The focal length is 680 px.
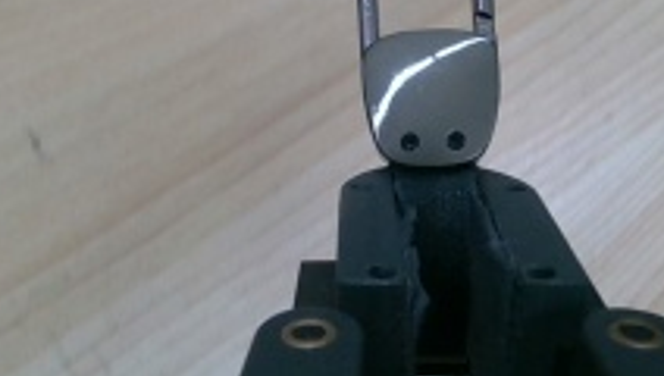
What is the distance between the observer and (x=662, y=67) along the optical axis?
0.23 meters

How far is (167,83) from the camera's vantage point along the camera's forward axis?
0.777 ft

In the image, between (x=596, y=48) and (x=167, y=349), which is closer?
(x=167, y=349)

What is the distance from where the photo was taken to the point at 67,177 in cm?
22.3

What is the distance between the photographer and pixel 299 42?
242mm

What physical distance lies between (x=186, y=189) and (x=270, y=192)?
2.7 cm

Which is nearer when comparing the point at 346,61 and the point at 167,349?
the point at 167,349

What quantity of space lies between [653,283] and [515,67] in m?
0.09

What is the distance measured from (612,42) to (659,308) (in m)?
0.10

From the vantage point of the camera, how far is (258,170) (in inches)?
8.68

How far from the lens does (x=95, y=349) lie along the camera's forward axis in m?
0.20

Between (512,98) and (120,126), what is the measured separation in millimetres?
132

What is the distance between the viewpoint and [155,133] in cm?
22.8

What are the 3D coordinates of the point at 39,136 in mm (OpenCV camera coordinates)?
(-97, -17, 230)

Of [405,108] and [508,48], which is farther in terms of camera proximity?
[508,48]

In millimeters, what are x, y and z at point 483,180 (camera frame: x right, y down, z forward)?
(25, -1, 112)

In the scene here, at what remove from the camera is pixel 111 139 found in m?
0.23

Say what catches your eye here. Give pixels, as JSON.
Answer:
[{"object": "small metal carabiner clip", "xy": [427, 48]}]
